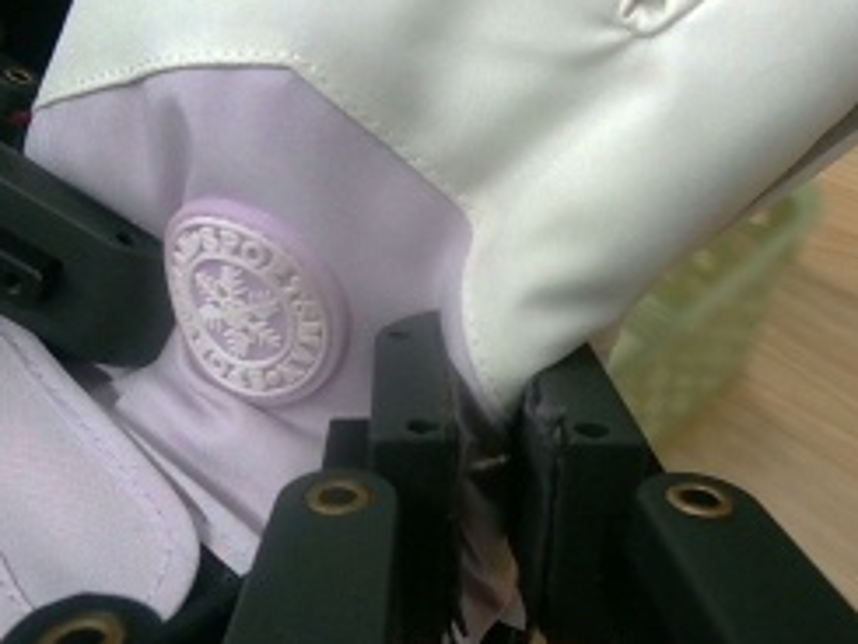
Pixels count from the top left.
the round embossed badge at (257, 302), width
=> 2.9 centimeters.
